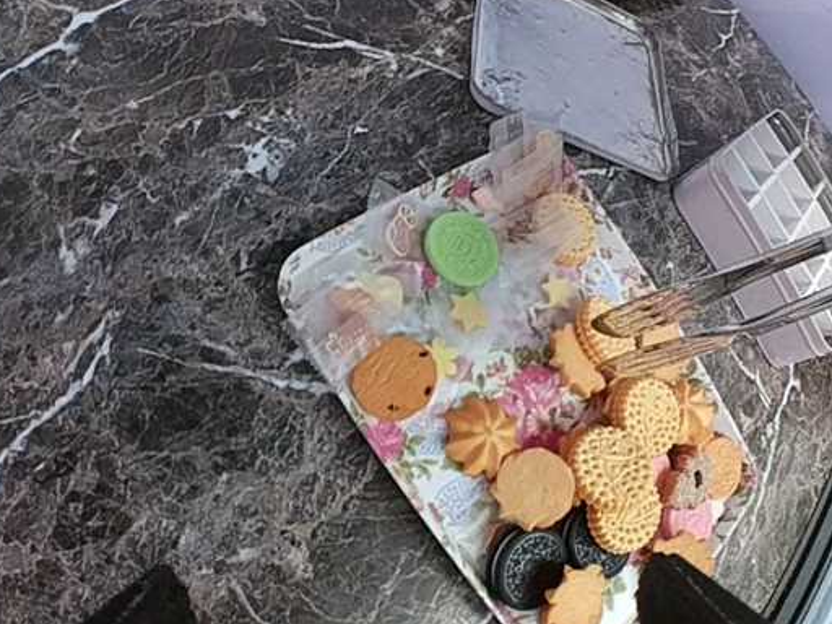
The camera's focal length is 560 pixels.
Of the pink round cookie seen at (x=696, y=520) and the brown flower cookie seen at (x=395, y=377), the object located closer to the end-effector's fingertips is the brown flower cookie.
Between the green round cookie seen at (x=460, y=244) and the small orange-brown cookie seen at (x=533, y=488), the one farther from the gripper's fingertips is the green round cookie.
